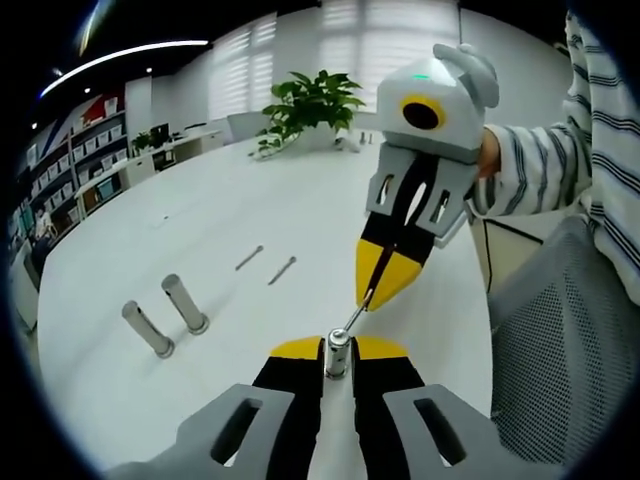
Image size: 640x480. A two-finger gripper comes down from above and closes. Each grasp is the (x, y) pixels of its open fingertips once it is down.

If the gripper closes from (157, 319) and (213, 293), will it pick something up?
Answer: Yes

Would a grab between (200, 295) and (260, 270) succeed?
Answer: No

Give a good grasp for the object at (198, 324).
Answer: [[168, 317], [200, 292]]

